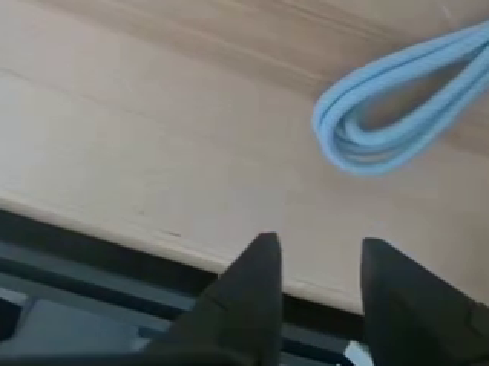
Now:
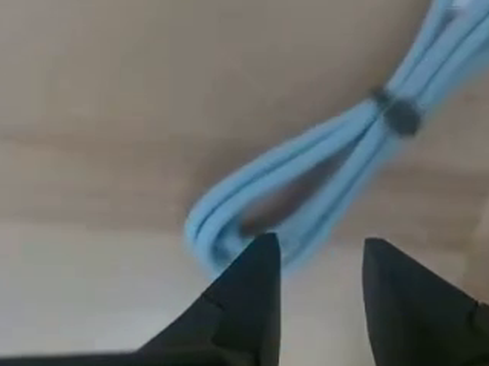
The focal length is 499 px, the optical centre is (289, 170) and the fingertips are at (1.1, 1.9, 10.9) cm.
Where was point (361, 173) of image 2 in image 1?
[474, 84]
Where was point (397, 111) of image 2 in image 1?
out of view
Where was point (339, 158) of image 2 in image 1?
[461, 65]
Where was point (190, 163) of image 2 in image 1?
[345, 39]
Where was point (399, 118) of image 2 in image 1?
out of view
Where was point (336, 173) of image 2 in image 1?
[452, 80]
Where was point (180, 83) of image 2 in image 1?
out of view
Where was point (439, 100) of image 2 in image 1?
out of view
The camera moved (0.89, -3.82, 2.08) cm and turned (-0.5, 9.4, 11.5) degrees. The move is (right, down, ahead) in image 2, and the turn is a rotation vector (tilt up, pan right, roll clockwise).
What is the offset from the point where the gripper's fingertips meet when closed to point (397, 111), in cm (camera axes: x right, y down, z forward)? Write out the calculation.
In image 1: out of view, so can't triangulate
Depth by eye ≈ 11.8 cm
Right of the camera = (x - centre x) · depth / focal length = (397 - 289) · 11.8 / 499 = 2.6 cm
Down from the camera = (y - centre y) · depth / focal length = (111 - 170) · 11.8 / 499 = -1.4 cm
From the fingertips = (right, down, depth) - fingertips = (2.6, -1.4, 11.8) - (1.1, 1.9, 10.9) = (1.5, -3.3, 0.9) cm
Between the fingers? no
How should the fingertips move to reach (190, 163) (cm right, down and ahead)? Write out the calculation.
In image 1: (345, 39)
Lens distortion: small
With the camera's turn undone = (345, 39) rotated by (0.5, -9.4, -11.5) degrees = (236, 34)
Shift in y = 34 - 163 = -129 px
Pixels from centre = 34 - 170 = -136 px
Depth = (focal length · move down - pixels from centre · move ahead) / shift = (499 · (-3.82) - (-136) · 2.08) / (-129) = (-1906.18 - (-282.88)) / (-129) = -1623.3 / (-129) = 12.6 cm
Right of the camera = (x - centre x) · depth / focal length = (190 - 289) · 12.6 / 499 = -2.5 cm
Down from the camera = (y - centre y) · depth / focal length = (163 - 170) · 12.6 / 499 = -0.2 cm
From the fingertips = (right, down, depth) - fingertips = (-2.5, -0.2, 12.6) - (1.1, 1.9, 10.9) = (-3.6, -2.1, 1.7) cm
Between the fingers? no
